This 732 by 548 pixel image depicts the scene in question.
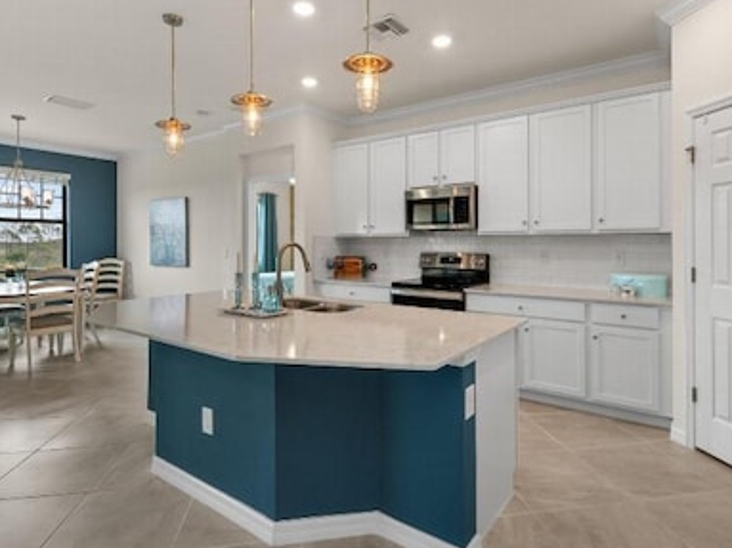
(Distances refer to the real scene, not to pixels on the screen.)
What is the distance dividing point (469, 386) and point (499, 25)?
8.23 ft

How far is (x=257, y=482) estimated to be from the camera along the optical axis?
223 centimetres

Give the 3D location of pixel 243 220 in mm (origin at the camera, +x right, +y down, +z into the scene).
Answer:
(-1489, -682, 6036)

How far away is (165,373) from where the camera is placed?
2.71 metres

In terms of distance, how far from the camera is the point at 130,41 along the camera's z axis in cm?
347

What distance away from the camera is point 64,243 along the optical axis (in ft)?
24.5

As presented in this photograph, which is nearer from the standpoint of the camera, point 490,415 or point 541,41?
point 490,415

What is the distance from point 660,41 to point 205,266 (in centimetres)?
557

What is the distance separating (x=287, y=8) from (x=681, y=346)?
127 inches

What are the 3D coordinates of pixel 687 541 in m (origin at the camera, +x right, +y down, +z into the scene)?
(1.36, 1.12, 2.15)

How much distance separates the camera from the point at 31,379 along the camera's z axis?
468 cm

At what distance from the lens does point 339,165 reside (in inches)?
210

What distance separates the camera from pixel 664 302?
10.6ft

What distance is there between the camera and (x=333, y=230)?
544 cm

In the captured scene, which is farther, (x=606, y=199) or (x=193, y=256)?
(x=193, y=256)

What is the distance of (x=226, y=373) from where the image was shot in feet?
7.58

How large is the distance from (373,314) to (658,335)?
6.60 feet

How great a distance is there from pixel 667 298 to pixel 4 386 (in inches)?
215

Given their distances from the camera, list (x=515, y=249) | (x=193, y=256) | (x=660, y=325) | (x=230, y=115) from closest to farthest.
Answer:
(x=660, y=325)
(x=515, y=249)
(x=230, y=115)
(x=193, y=256)

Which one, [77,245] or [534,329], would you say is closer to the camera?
[534,329]

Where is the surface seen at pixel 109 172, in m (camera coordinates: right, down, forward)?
(-4.04, -1.64, 7.78)

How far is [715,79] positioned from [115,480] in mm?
3991

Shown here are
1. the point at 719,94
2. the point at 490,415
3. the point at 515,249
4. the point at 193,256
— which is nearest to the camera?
the point at 490,415
